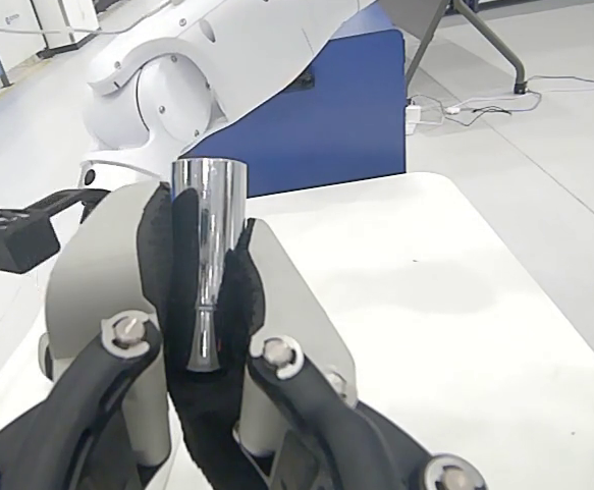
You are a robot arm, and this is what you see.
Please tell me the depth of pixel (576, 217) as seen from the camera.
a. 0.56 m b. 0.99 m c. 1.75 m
c. 1.75 m
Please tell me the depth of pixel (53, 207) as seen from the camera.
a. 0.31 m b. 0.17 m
a. 0.31 m
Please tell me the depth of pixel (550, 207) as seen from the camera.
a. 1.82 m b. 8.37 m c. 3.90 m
a. 1.82 m
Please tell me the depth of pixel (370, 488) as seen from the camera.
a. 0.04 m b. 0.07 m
b. 0.07 m
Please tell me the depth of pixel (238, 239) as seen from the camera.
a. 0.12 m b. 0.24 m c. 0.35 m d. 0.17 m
a. 0.12 m
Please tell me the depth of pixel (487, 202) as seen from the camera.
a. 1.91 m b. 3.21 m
a. 1.91 m
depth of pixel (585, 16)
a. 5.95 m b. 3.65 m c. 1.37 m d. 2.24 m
b. 3.65 m
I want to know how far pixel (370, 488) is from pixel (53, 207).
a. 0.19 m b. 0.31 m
b. 0.31 m
